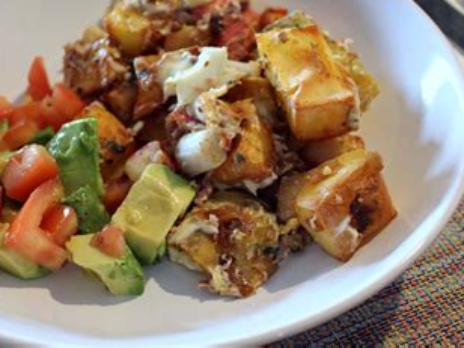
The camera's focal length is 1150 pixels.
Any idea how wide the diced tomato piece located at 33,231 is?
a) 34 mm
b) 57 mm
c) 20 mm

c

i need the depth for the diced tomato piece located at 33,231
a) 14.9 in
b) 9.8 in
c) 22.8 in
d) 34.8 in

a

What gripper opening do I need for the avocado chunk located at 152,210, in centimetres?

1.8 cm

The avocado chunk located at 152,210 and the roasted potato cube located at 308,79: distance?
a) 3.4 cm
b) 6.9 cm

b

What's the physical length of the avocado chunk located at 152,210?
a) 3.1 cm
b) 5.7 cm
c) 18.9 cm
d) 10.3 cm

a

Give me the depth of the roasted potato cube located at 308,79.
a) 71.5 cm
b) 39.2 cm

b

